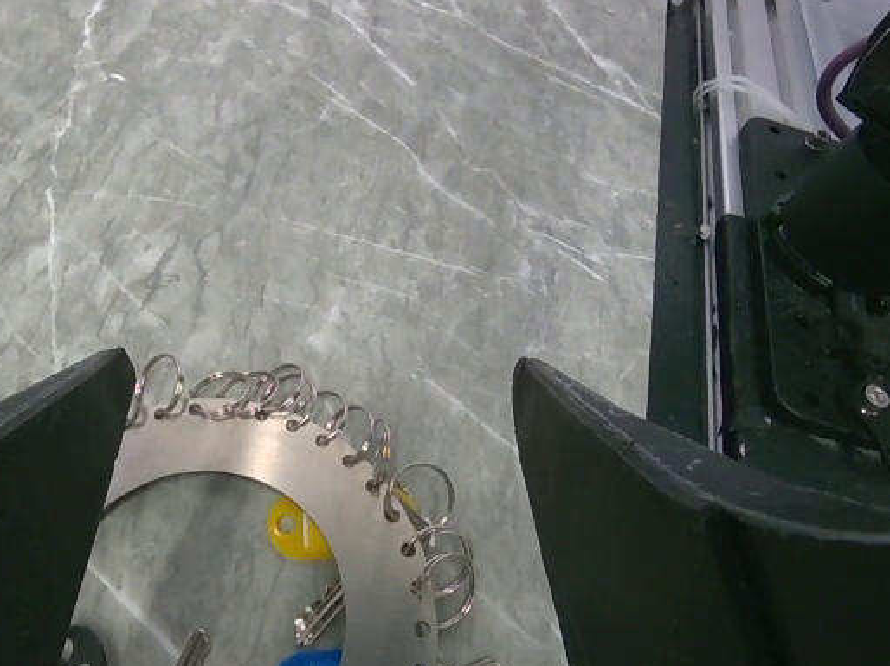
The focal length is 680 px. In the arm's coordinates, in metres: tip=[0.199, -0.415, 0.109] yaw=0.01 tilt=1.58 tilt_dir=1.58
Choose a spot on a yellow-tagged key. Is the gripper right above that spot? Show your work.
Yellow-tagged key: at (296, 533)
Where the gripper would land: (292, 524)
Error right in the image ~ 0.002 m
Error up in the image ~ -0.002 m
Image right, in the arm's axes = (cos(yaw), sin(yaw)) = (cos(0.01), sin(0.01)) = (1.000, 0.010)
Image up, in the arm's axes = (-sin(yaw), cos(yaw)) = (-0.010, 1.000)
Move = error right * image right + error up * image up = 0.002 * (1.000, 0.010) + (-0.002) * (-0.010, 1.000) = (0.002, -0.002) m
New position = tip + move = (0.199, -0.415) + (0.002, -0.002) = (0.201, -0.417) m
Length of the move = sqrt(0.002**2 + (-0.002)**2) = 0.003 m
Lined up (within 0.02 m)? 0.003 < 0.02, so yes
